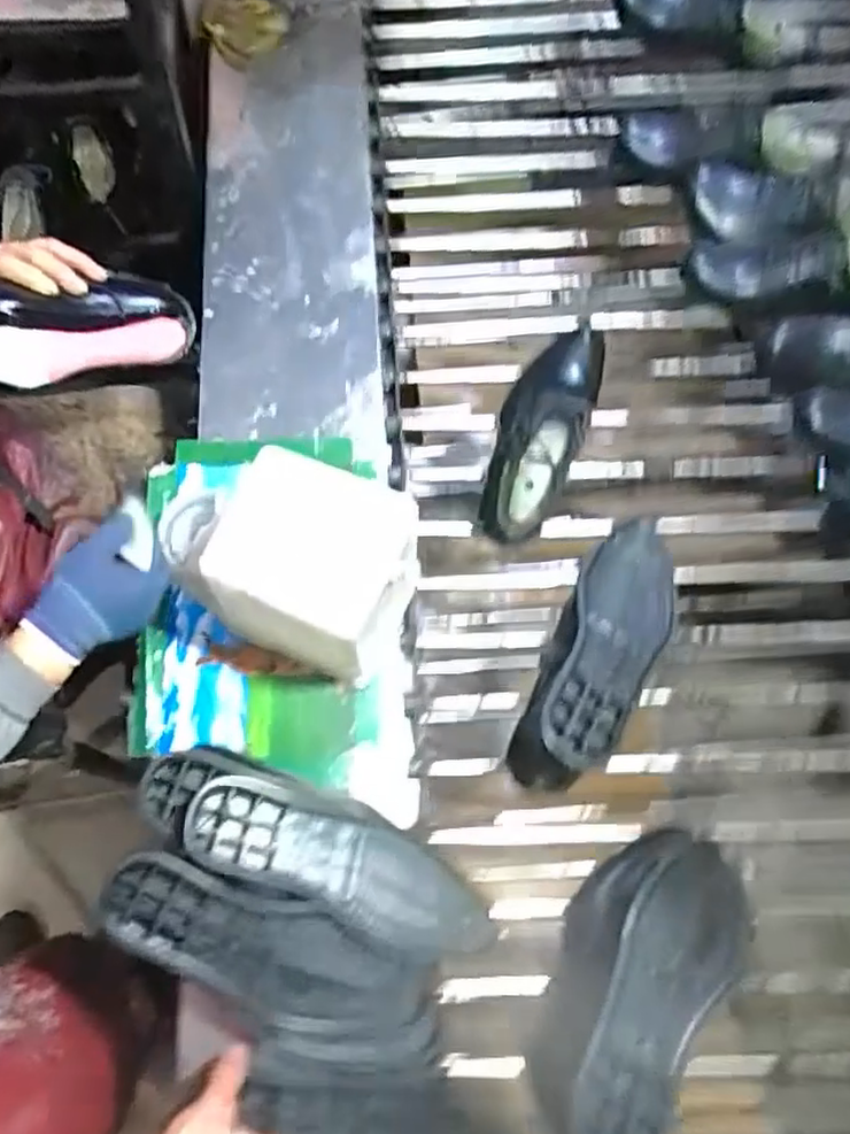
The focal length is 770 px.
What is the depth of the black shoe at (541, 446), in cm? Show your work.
Edges: (581, 319), (504, 544)
Actual size across the view ≈ 26.7 cm
Size in the image = √((581 − 504)² + (544 − 319)²) = 238 px
Depth = focal length × actual size / size in the image = 770 × 26.7 / 238 = 86.4 cm
